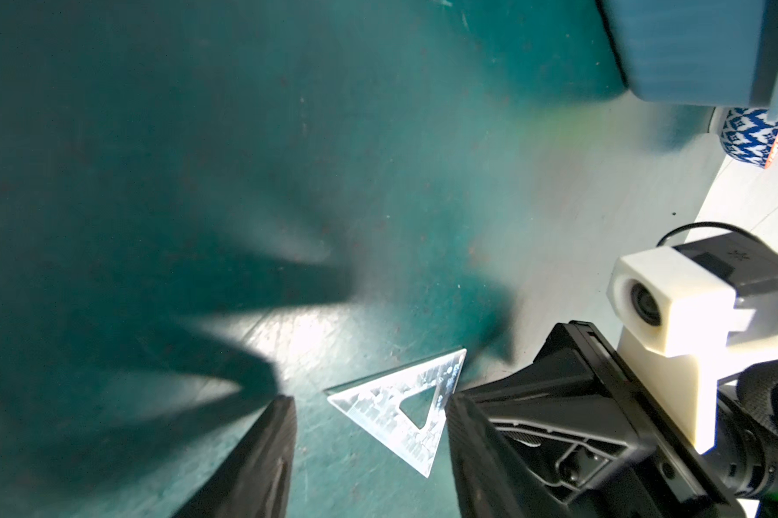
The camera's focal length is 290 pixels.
Figure out the three-component gripper-frame offset to the box @ (683, 51).
A) left 0.141 m; down 0.104 m; forward 0.094 m
B) left 0.141 m; up 0.104 m; forward 0.094 m
C) right 0.141 m; up 0.104 m; forward 0.094 m
D) right 0.141 m; down 0.104 m; forward 0.094 m
C
how much distance between gripper fingers and the triangle @ (408, 412)
A) 0.065 m
B) 0.240 m
C) 0.125 m
A
